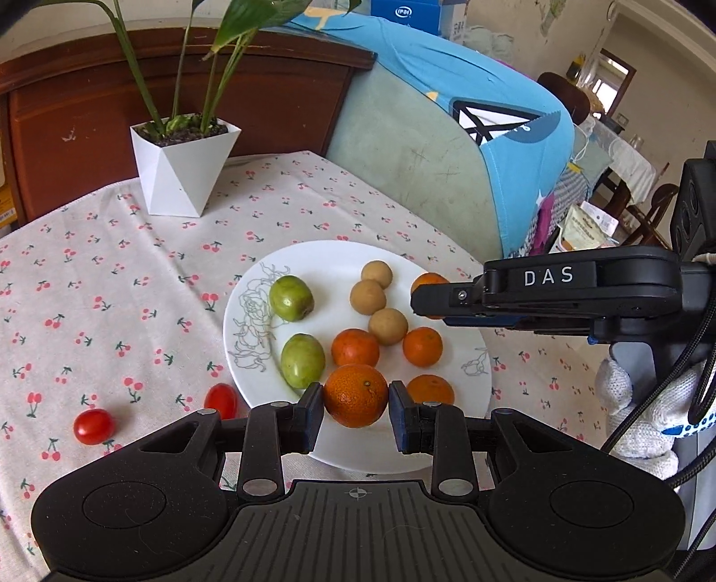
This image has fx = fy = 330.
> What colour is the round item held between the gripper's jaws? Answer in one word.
Orange
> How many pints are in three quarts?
Six pints
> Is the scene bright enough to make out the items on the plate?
Yes, the scene is well lit and the items on the plate are easy to see.
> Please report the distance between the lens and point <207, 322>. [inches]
8.6 inches
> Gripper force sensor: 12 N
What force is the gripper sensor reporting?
The gripper force sensor reports 12 N.
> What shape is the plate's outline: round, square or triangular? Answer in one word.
Round
